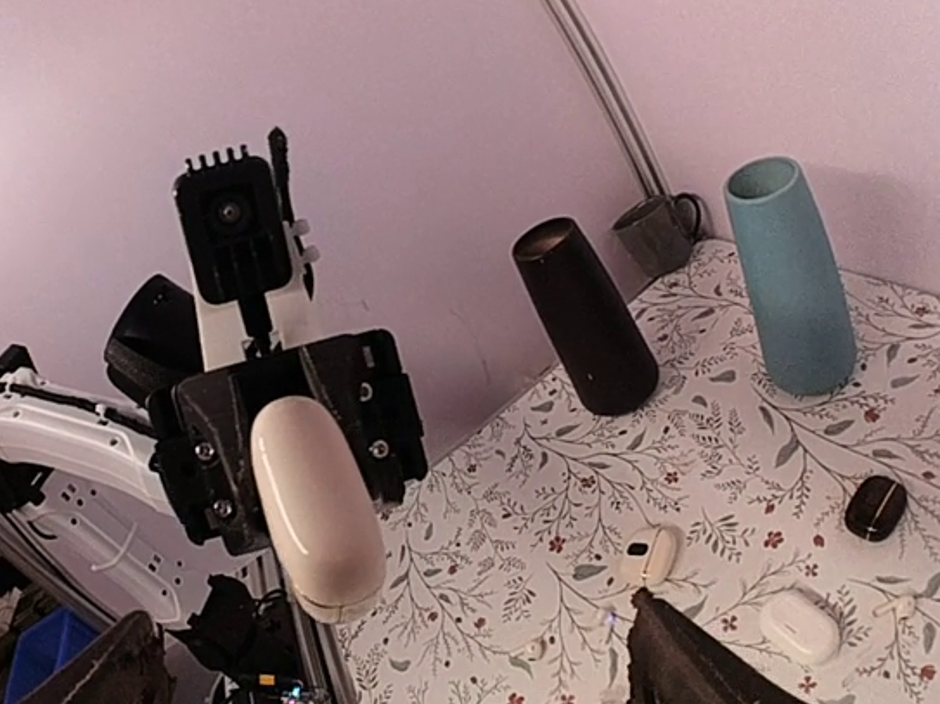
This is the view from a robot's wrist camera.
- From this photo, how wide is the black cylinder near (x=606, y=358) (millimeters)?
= 85
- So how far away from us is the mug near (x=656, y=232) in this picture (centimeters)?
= 73.1
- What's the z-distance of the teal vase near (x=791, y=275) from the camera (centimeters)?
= 39.9
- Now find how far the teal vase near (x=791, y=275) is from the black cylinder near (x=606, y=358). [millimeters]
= 215
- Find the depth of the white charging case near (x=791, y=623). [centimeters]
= 30.7
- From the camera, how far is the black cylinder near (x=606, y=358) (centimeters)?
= 57.3
